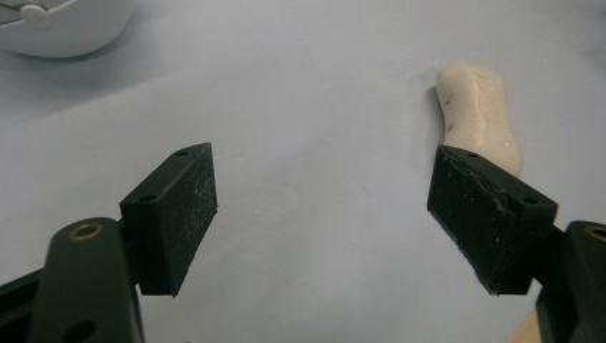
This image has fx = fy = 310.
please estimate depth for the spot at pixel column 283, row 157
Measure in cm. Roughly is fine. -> about 18 cm
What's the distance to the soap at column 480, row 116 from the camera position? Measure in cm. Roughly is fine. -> about 19 cm
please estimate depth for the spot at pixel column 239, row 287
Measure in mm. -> about 148 mm
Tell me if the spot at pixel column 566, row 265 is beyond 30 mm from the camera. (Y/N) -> Y
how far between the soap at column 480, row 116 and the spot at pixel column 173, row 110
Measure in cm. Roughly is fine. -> about 19 cm
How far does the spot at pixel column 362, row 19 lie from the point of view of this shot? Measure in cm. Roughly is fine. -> about 25 cm
